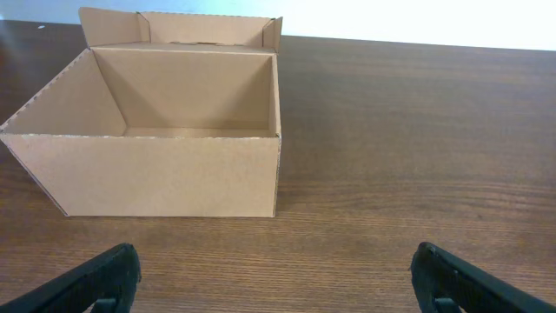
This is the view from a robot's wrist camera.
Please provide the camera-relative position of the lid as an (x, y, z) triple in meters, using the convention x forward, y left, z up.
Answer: (0.339, 0.202, 0.158)
